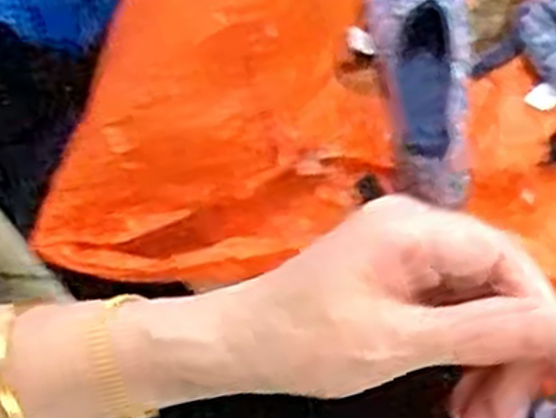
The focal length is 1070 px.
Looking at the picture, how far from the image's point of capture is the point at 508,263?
0.337 metres

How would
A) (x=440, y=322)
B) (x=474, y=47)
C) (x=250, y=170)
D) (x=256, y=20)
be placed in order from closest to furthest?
(x=440, y=322), (x=256, y=20), (x=250, y=170), (x=474, y=47)

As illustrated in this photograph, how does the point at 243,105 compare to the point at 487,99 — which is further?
the point at 487,99

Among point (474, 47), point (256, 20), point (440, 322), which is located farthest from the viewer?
point (474, 47)

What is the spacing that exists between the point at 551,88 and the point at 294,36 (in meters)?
0.247

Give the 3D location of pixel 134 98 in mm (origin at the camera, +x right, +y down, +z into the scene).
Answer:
(-111, -86, 844)

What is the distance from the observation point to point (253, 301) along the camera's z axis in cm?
37.4

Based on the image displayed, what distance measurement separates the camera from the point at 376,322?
1.119ft

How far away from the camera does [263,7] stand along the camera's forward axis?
2.698ft

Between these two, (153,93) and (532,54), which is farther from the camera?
(532,54)

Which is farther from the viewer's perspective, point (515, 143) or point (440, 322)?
point (515, 143)

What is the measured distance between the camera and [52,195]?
0.871 meters

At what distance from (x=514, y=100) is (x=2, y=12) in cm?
49.5

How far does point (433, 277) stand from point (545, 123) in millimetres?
662

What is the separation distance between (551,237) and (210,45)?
0.356 meters

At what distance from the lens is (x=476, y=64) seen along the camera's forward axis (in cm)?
100.6

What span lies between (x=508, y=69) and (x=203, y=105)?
0.314 meters

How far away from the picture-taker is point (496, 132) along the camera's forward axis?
3.199ft

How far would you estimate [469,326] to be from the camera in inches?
13.14

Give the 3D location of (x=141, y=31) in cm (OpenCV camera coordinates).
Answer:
(-10.6, -13.8, 85.1)

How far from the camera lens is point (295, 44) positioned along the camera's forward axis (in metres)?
0.905

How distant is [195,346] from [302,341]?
0.045m

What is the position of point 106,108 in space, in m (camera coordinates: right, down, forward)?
(-0.135, -0.079, 0.860)
